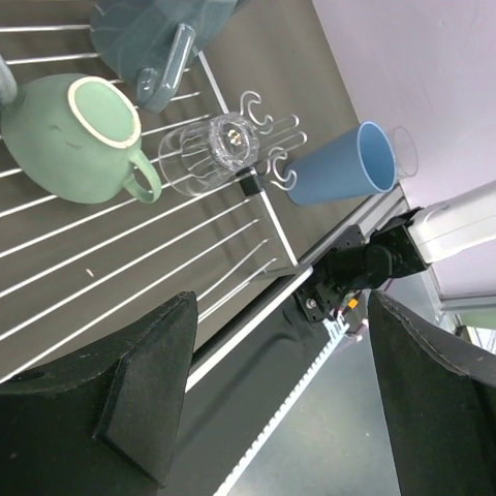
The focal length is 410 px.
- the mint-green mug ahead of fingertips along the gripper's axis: 13.4 cm.
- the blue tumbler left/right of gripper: Right.
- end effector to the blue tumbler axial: 28.8 cm.
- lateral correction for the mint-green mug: 13.2 cm to the left.
